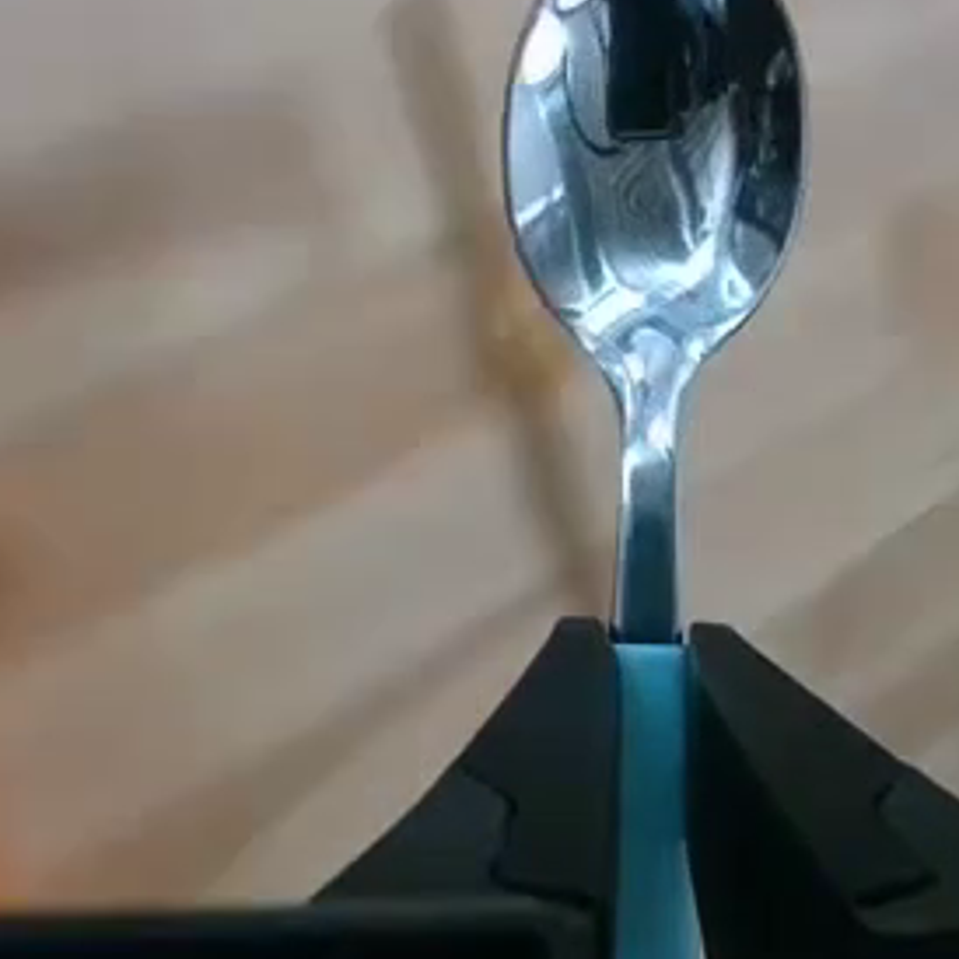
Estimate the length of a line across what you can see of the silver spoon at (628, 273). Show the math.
Real span ≈ 2.3 cm
Edge pixels: (530, 273), (775, 273)
Span in the image = 775 - 530 = 245 px
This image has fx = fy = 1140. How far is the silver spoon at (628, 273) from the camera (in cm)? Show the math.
Distance from the camera = focal length * real span / span in the image = 1140 * 2.3 / 245 = 10.7 cm
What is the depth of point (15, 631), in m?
0.22
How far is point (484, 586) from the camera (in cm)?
27.4
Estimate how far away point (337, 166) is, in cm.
23.7
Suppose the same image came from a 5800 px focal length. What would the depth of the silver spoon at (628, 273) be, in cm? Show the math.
Distance from the camera = focal length * real span / span in the image = 5800 * 2.3 / 245 = 54.4 cm
